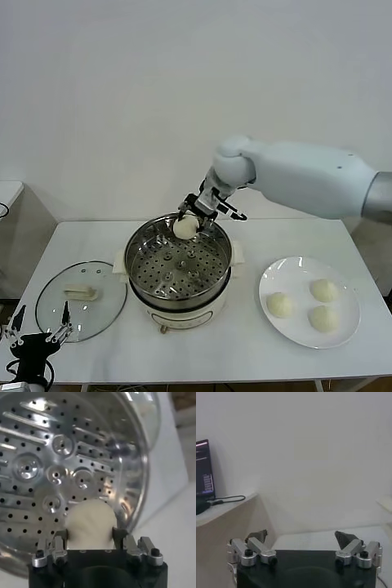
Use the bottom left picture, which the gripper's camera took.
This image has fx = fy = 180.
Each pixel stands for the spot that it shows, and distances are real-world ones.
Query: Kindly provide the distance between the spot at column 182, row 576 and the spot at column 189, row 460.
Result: About 66.8 cm.
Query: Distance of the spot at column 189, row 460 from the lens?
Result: About 93.7 cm.
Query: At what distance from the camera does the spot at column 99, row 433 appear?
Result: About 33.6 cm.
